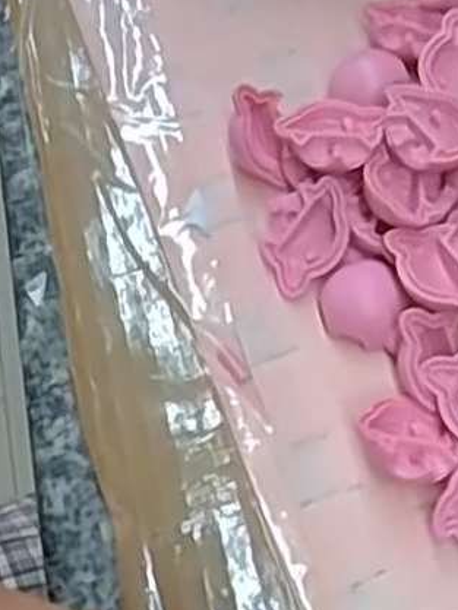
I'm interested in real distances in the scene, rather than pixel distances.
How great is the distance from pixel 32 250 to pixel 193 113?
2.94 inches

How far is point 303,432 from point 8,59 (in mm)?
178

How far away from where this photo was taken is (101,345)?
32.6 cm

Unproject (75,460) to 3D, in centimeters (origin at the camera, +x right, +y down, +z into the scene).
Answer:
(-4.7, 4.7, 31.8)

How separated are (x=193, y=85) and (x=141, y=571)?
0.553 feet

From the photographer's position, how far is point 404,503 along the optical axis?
305 millimetres

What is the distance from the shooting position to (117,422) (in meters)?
0.314

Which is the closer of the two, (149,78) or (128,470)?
(128,470)

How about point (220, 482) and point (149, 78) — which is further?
point (149, 78)

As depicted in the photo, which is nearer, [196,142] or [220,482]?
[220,482]

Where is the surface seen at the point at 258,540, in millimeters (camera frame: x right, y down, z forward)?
(8, 68, 300)

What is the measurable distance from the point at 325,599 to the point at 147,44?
8.00 inches

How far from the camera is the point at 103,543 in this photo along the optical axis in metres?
0.309

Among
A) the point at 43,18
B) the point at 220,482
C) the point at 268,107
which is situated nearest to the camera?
the point at 220,482

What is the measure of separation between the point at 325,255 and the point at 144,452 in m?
0.084

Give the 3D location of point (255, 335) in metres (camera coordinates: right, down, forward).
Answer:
(0.008, 0.009, 0.324)

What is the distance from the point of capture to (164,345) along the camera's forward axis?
0.322m

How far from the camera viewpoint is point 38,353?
0.331m

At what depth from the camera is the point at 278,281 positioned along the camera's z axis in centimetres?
33.0

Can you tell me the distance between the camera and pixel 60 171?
0.349 m

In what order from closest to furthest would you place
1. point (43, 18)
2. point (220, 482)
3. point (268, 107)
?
point (220, 482), point (268, 107), point (43, 18)

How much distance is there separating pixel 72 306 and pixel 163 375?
0.131 ft

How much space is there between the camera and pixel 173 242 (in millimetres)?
339
